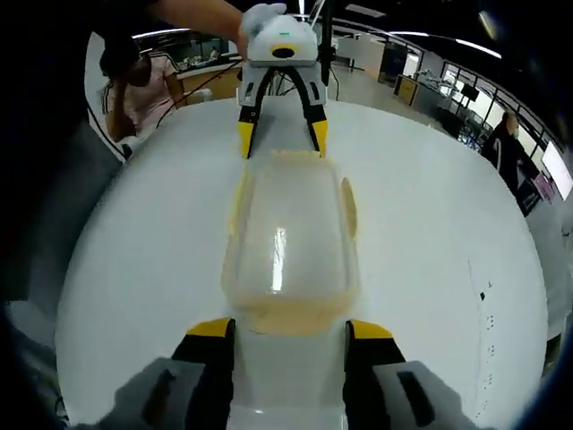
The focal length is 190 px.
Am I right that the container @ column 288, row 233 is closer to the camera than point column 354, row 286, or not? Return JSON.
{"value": false}

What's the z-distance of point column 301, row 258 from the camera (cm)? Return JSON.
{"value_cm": 15.8}

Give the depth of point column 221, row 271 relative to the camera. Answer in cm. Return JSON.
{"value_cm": 15.0}

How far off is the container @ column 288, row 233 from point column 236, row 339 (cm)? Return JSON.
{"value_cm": 10.1}

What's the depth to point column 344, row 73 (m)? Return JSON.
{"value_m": 3.975}

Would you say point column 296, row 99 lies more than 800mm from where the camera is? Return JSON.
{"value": false}

